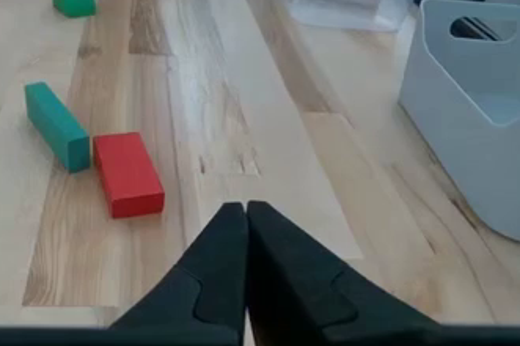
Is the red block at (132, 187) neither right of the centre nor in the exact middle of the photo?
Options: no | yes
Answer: yes
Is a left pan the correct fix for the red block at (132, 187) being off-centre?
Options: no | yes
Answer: yes
